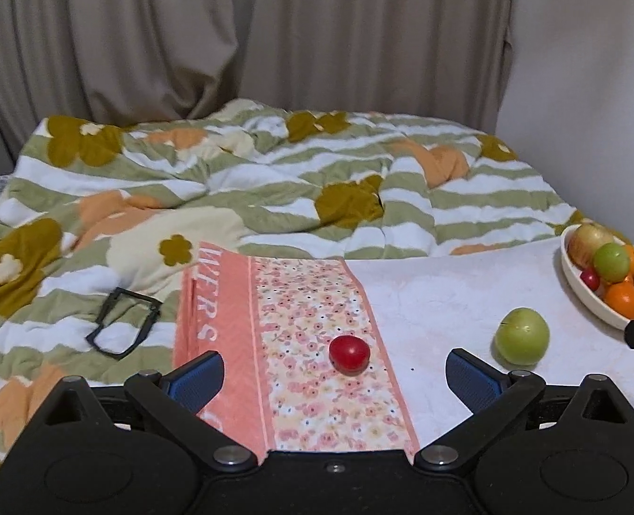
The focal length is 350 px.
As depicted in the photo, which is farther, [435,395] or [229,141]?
[229,141]

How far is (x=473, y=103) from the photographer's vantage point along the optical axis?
137.6cm

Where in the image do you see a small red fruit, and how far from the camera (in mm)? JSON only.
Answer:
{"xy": [348, 353], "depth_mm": 281}

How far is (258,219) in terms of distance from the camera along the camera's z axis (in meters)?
0.713

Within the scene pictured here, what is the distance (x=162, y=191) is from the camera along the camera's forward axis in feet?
2.517

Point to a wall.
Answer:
[619, 86]

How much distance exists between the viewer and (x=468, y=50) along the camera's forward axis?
1215 mm

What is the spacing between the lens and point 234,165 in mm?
842

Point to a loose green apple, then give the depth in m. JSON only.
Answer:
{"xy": [521, 337], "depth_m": 0.268}

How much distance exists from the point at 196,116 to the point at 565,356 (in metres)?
1.294

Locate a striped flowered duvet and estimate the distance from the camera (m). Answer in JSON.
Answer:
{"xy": [289, 180], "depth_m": 0.815}

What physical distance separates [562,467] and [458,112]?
1677 mm

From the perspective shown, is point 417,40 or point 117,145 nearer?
point 117,145

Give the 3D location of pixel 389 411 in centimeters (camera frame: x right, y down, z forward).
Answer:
(5.8, 12.4, 26.3)

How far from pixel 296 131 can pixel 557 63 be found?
972 millimetres

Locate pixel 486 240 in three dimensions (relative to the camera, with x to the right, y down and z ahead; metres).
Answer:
(0.362, -0.039, 0.698)

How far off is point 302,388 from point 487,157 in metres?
1.046

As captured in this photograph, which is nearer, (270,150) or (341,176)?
(341,176)

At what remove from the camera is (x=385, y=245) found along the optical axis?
640 mm

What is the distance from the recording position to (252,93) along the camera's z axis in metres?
1.236

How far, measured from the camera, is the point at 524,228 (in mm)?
700
